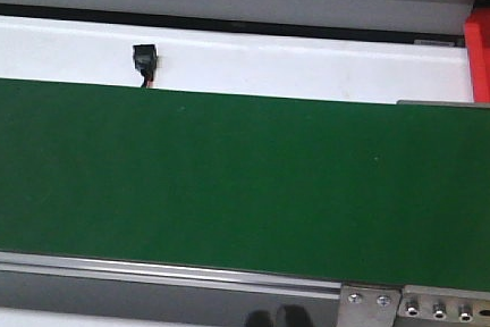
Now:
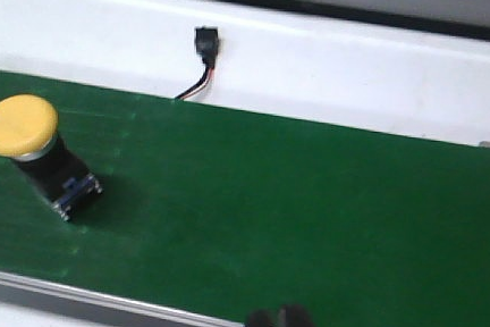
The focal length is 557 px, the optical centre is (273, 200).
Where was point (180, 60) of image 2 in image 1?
[121, 76]
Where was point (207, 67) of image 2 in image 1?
[145, 79]
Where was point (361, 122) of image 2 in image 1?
hidden
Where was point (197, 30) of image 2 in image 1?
[135, 47]
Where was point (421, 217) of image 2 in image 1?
[349, 163]
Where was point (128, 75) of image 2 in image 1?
hidden
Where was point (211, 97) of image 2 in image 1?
hidden
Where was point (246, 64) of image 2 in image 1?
[184, 73]
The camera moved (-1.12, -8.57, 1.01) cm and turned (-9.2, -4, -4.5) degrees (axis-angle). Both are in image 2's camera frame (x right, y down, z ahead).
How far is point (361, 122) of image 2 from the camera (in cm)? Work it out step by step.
In image 1: hidden, so can't triangulate
Estimated depth ~ 45.4 cm
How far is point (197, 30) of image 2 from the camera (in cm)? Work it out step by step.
In image 1: (135, 47)
Lens distortion: small
Without the rotation = (135, 47) rotated by (9.2, 4, 4.5) degrees = (185, -61)
Parallax in y = -61 - 30 = -91 px
Pixels from centre = -61 - 200 = -261 px
Depth = (focal length * move down - pixels from centre * move ahead) / parallax = (557 * (-8.57) - (-261) * 1.01) / (-91) = (-4773.49 - (-263.61)) / (-91) = -4509.88 / (-91) = 49.6 cm
